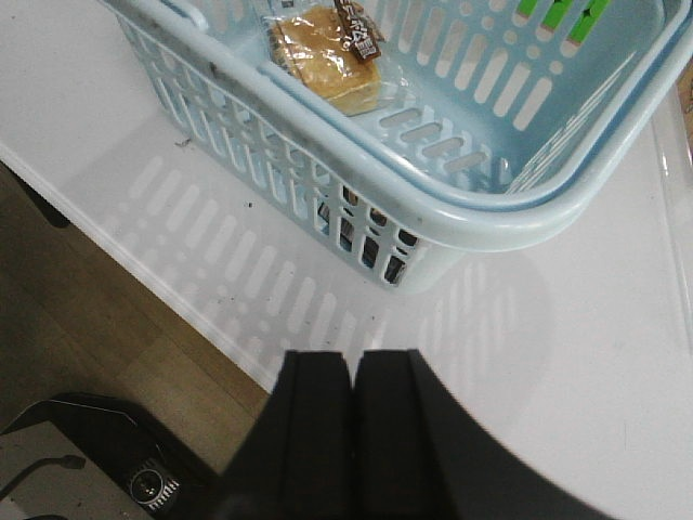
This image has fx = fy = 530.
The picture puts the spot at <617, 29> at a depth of 31.5 centimeters.
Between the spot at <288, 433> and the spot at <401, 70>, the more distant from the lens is the spot at <401, 70>.
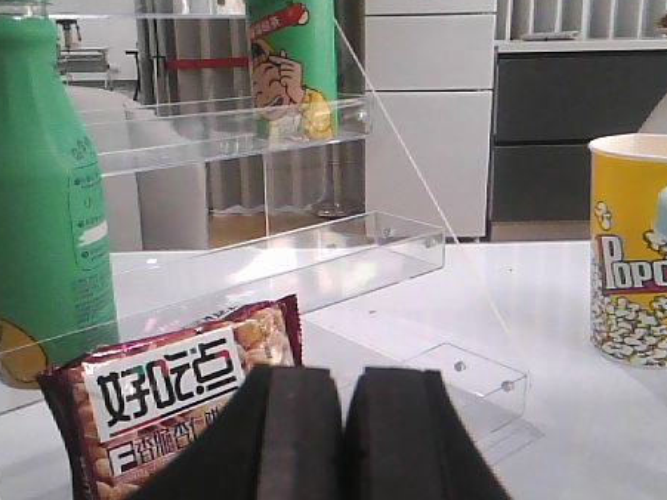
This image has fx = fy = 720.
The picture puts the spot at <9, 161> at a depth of 34.2 centimeters.
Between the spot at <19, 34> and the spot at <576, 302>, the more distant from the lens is the spot at <576, 302>.
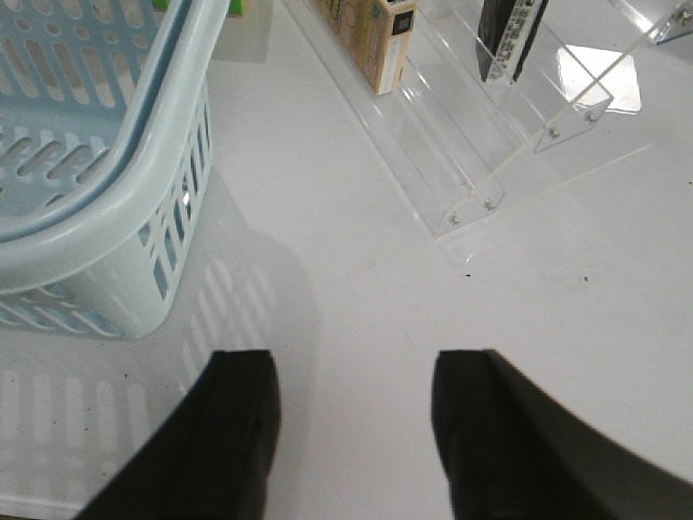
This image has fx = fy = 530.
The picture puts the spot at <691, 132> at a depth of 47.3 centimeters.
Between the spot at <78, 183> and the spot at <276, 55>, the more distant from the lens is the spot at <276, 55>.
